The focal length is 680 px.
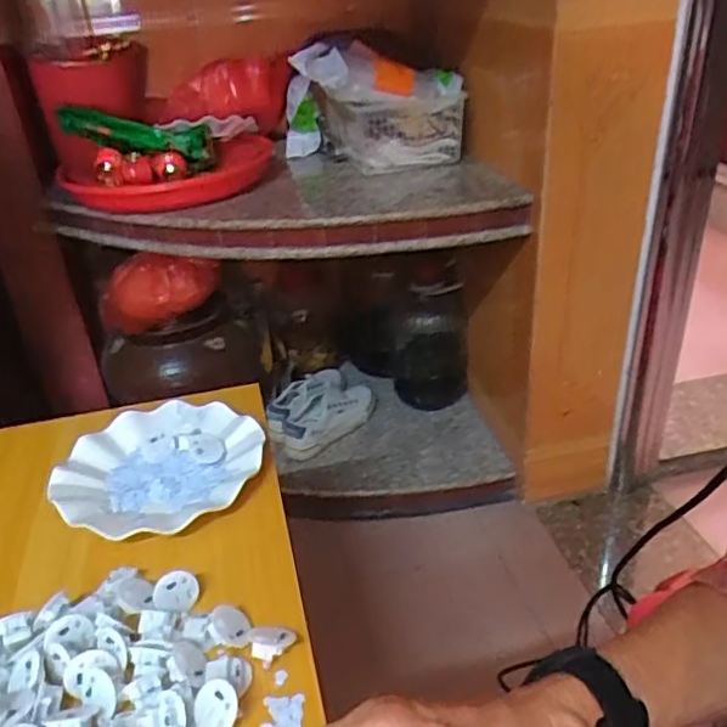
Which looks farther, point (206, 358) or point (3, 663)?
point (206, 358)

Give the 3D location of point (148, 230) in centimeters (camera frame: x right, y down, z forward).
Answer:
(-34.3, -21.3, 108.6)

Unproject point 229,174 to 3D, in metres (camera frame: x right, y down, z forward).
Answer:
(-0.206, -0.290, 1.043)

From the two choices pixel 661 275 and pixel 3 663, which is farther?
pixel 661 275

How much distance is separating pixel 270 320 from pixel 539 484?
0.677 metres

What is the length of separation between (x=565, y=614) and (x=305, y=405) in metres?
0.618

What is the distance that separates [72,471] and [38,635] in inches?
7.02

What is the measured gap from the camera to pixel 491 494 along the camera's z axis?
1.292 metres

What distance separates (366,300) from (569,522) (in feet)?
2.065

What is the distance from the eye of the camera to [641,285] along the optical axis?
1.098 m

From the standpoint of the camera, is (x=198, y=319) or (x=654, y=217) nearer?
(x=654, y=217)

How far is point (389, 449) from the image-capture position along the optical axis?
4.488ft

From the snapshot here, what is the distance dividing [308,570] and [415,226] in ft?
1.945

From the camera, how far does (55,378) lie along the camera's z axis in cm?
144.8

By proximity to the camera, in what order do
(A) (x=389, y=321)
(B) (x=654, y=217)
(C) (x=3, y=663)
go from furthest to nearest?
(A) (x=389, y=321) → (B) (x=654, y=217) → (C) (x=3, y=663)

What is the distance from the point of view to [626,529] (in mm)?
1225

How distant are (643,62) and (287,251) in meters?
0.546

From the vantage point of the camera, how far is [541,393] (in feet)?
3.841

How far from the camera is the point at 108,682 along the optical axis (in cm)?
43.9

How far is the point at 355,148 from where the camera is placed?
1.115 meters

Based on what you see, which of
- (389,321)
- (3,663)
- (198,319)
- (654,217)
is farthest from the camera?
(389,321)

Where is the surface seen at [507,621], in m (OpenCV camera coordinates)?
(0.224, 0.402, 1.058)

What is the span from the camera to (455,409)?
146.4 cm
